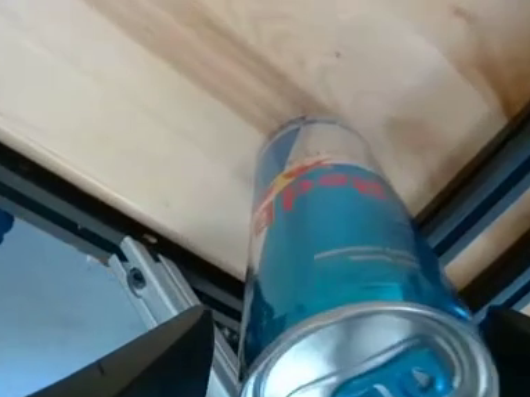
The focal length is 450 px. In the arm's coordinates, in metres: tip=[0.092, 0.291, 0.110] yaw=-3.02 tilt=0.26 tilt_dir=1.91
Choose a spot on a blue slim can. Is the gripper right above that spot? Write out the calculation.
Blue slim can: at (367, 394)
Going straight down, the gripper lands at: (356, 325)
Offset right in the picture ≈ -0.002 m
Offset up in the picture ≈ 0.008 m (as if seen from straight overhead; perspective puts the point's pixel below the landing spot)
Picture right, in the arm's axes = (cos(yaw), sin(yaw)) = (cos(-3.02), sin(-3.02)) = (-0.993, -0.121)
Picture up, in the arm's axes = (-sin(yaw), cos(yaw)) = (0.121, -0.993)
Move = offset right * picture right + offset up * picture up = -0.002 * (-0.993, -0.121) + 0.008 * (0.121, -0.993) = (0.003, -0.008) m
New position = tip + move = (0.092, 0.291) + (0.003, -0.008) = (0.095, 0.283) m
Distance to move = sqrt(0.003^2 + (-0.008)^2) = 0.009 m
Lined up (within 0.02 m)? 0.009 < 0.02, so yes
